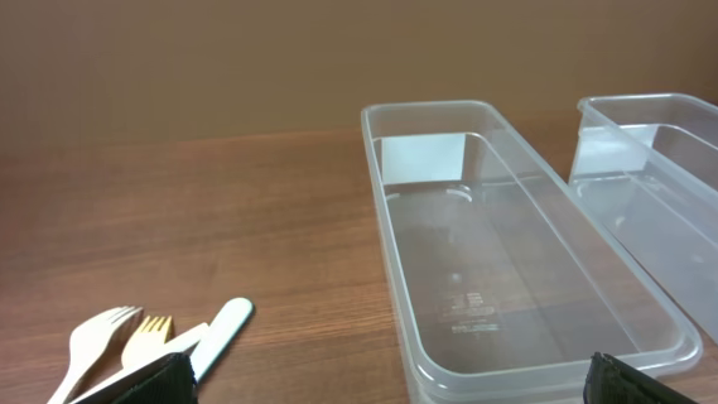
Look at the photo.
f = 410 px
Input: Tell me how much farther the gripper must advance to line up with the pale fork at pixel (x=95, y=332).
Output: about 15.6 cm
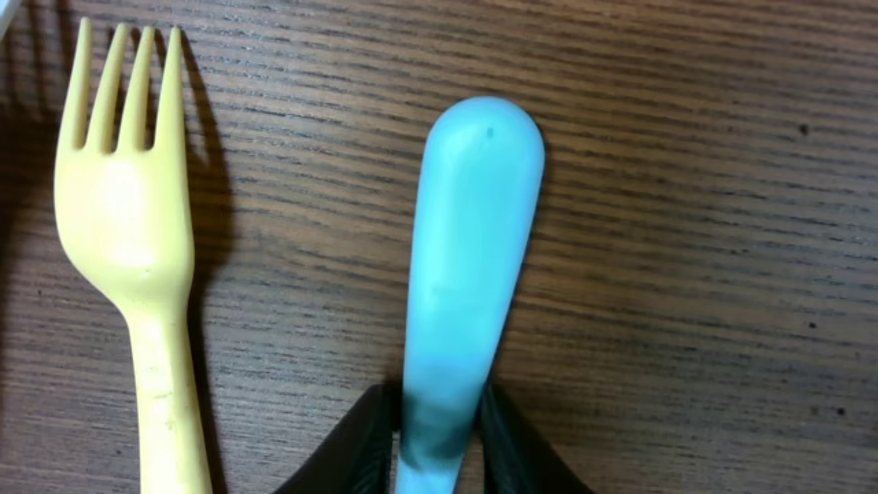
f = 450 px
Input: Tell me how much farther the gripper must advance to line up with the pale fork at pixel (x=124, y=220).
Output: about 0.8 cm
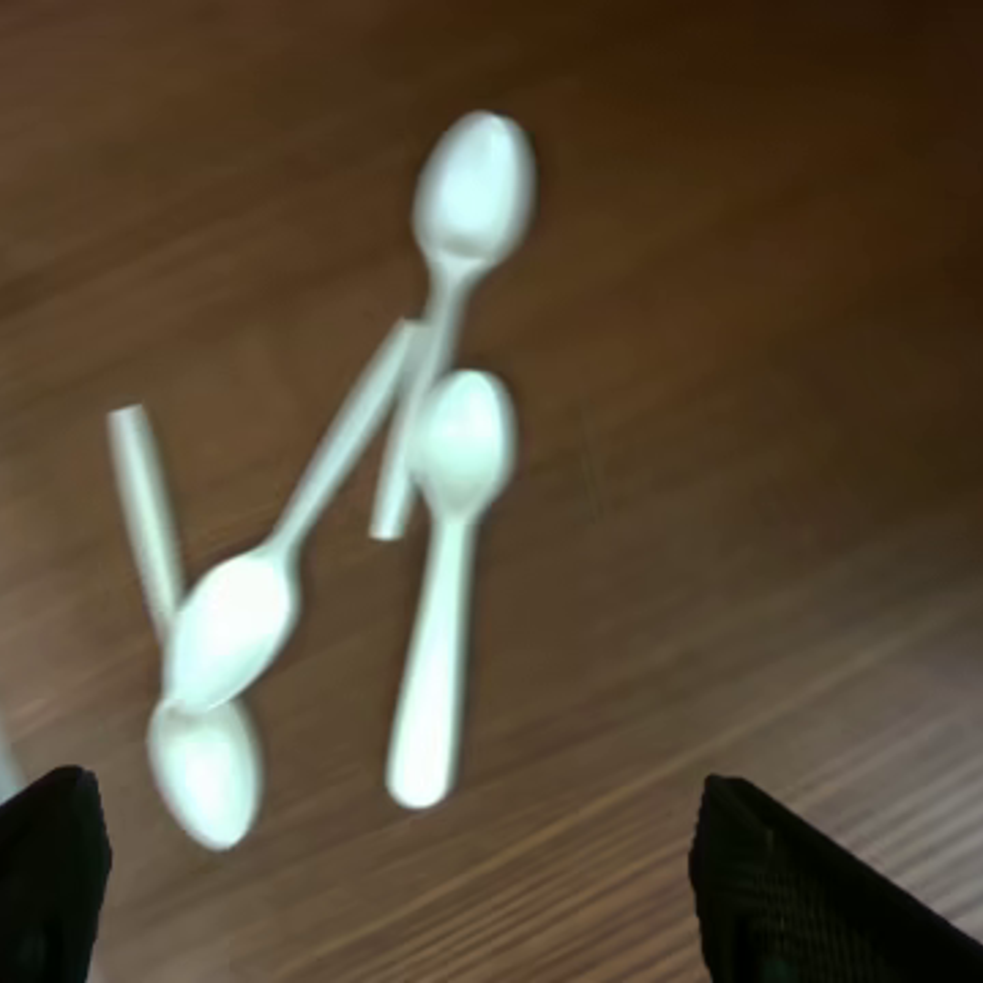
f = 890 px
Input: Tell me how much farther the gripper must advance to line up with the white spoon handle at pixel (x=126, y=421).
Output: about 25.1 cm
